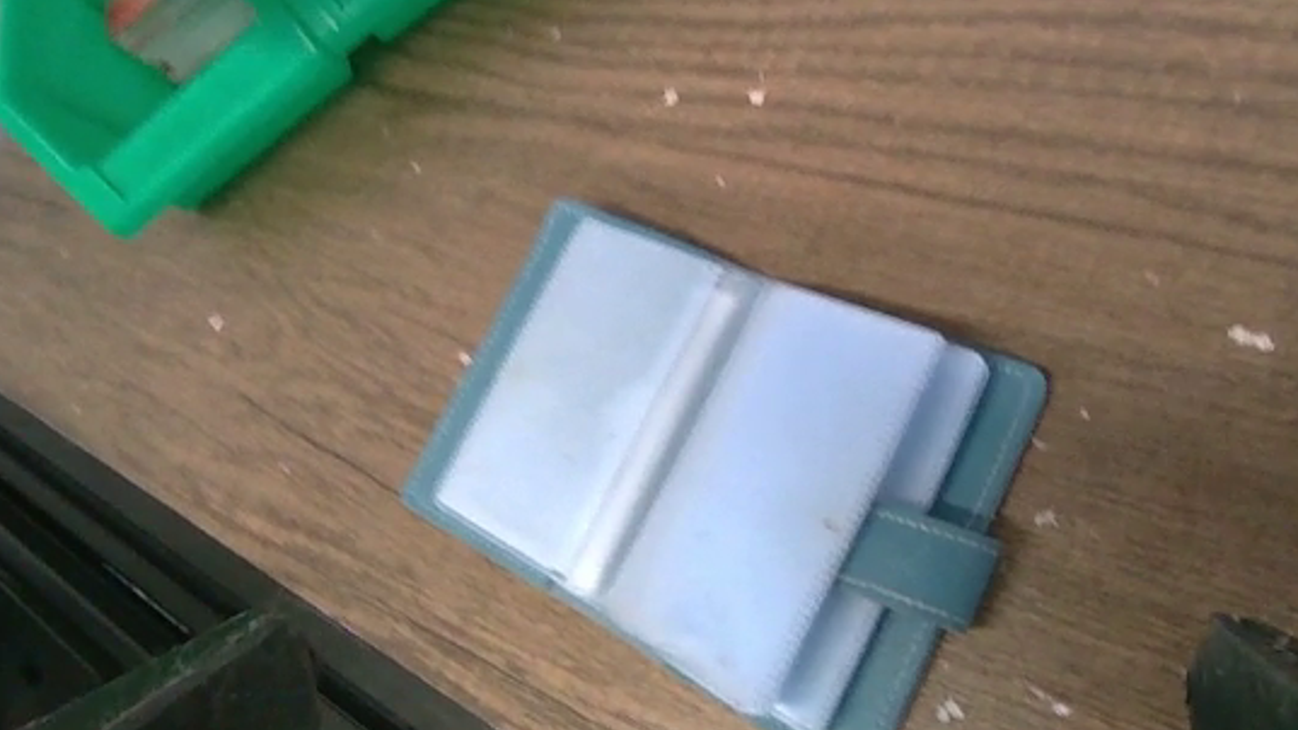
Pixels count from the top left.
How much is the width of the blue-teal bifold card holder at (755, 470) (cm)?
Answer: To fit around the blue-teal bifold card holder at (755, 470), the fingers should spread 9.7 centimetres.
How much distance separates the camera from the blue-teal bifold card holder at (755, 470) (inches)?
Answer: The blue-teal bifold card holder at (755, 470) lies at roughly 9.0 inches from the camera.
